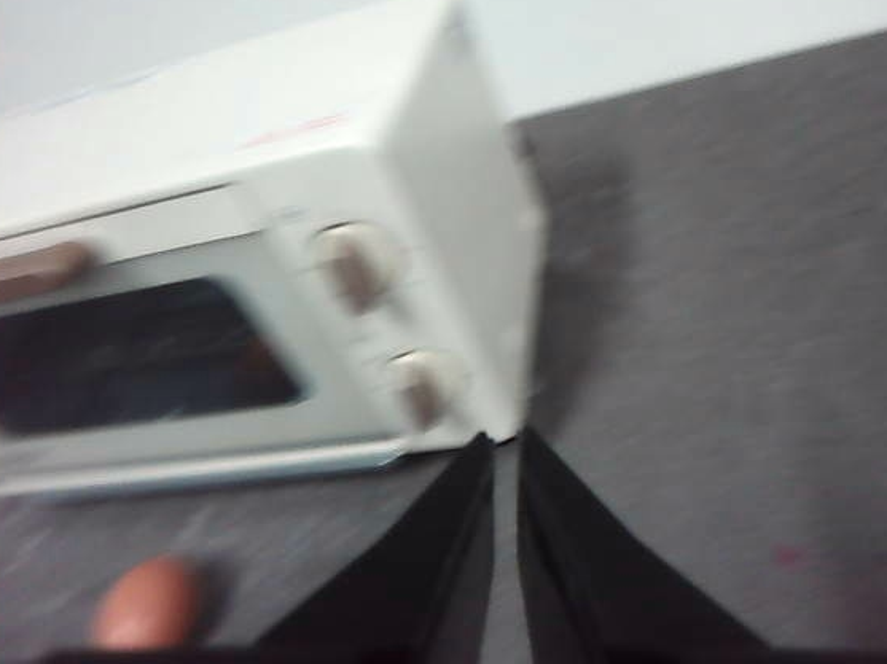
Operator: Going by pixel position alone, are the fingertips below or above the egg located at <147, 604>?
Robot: above
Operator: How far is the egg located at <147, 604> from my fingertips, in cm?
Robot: 31.2 centimetres
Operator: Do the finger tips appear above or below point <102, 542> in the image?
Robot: above
